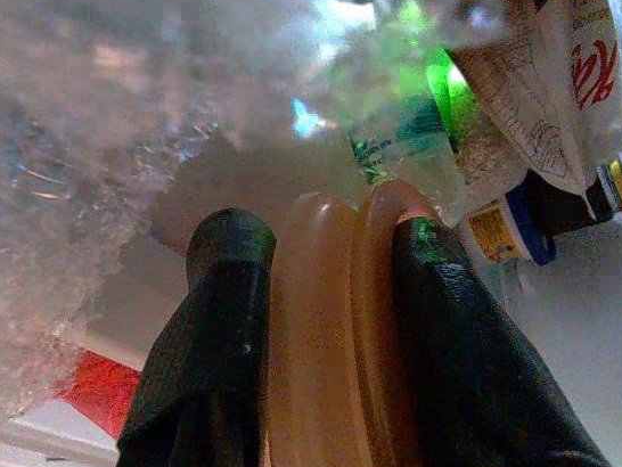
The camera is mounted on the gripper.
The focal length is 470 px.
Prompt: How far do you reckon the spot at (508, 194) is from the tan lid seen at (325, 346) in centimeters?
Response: 32.1cm.

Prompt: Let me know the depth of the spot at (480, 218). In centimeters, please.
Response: 37.6cm.

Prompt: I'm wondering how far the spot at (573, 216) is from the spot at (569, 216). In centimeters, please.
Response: 0.3cm.

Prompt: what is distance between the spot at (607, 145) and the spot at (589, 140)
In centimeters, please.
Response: 2.4cm.

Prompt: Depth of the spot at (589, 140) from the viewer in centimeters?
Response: 29.0cm.

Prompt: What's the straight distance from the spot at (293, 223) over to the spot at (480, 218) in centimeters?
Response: 31.7cm.

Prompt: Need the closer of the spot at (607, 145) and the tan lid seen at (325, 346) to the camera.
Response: The tan lid seen at (325, 346).

